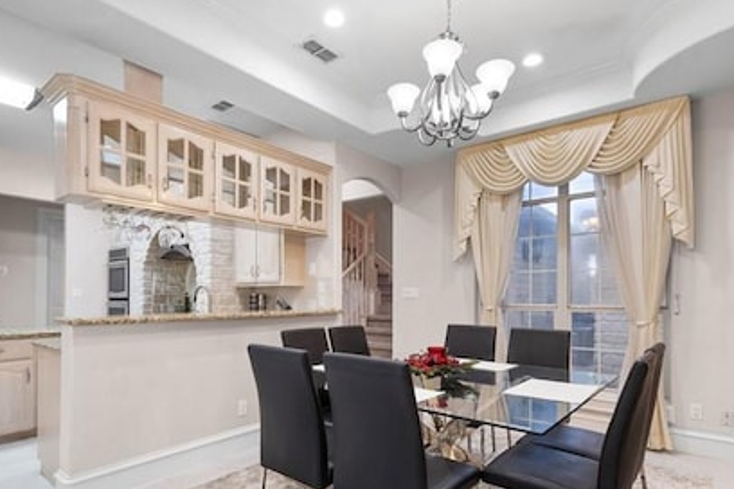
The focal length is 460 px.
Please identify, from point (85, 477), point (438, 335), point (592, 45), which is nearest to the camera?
point (85, 477)

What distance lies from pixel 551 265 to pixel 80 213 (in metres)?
4.22

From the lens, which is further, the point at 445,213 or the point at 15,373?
the point at 445,213

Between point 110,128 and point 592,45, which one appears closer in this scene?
point 110,128

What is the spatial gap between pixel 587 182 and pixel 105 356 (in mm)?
4097

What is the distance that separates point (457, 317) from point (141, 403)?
315 centimetres

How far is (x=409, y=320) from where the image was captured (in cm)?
509

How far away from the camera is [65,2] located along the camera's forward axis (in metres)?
2.32

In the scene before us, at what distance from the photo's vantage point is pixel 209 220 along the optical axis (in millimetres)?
3369

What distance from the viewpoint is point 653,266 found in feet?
12.1

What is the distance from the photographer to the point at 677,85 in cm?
347

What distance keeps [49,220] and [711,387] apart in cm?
729

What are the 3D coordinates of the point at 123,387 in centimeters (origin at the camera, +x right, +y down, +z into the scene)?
(-151, 89, 264)

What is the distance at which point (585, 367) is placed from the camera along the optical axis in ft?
13.6

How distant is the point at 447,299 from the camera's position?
16.0ft

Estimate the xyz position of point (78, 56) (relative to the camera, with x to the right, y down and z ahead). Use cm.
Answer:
(-202, -130, 317)

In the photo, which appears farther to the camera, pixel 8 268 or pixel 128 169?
pixel 8 268

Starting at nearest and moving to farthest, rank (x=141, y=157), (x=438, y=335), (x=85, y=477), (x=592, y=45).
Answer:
(x=85, y=477) < (x=141, y=157) < (x=592, y=45) < (x=438, y=335)

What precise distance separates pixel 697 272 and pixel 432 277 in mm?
2238

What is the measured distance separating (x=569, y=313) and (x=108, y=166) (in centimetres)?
388

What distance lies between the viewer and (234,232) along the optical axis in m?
4.96

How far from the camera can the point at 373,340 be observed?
661 cm

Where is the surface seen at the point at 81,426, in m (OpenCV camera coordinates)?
(-1.66, 1.06, 2.43)
